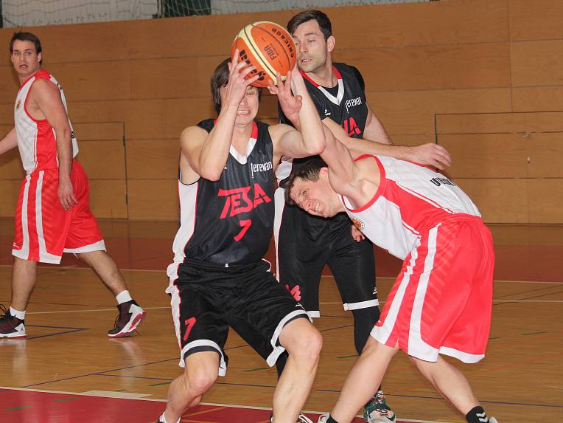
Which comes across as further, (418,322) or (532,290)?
(532,290)

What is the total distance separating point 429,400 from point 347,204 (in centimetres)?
169

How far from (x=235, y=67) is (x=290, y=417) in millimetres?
1442

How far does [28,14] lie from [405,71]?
7038mm

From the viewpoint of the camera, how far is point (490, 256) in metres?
6.49

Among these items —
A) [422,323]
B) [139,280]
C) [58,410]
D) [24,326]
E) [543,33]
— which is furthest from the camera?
[543,33]

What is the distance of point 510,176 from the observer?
20908 mm

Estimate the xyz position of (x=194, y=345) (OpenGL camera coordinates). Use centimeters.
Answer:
(-36, -55, -671)

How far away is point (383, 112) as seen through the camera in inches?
863

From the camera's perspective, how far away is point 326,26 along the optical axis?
28.1ft

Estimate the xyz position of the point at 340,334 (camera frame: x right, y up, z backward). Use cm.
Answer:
(39, -83, -1085)

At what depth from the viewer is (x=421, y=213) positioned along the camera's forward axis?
21.3ft

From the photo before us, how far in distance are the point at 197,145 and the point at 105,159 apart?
718 inches

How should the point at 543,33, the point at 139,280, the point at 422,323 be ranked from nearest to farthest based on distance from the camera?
the point at 422,323 → the point at 139,280 → the point at 543,33

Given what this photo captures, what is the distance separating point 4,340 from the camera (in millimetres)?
11069

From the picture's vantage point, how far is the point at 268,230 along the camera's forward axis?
7143 mm

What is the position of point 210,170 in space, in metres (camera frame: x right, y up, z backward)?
(-0.29, 0.17, -6.65)

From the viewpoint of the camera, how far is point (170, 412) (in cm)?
691

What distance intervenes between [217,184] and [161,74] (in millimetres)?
17529

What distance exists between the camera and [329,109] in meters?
8.49

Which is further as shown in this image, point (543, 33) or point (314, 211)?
point (543, 33)

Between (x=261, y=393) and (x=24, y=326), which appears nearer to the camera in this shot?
(x=261, y=393)

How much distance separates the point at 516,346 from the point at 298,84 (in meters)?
3.68
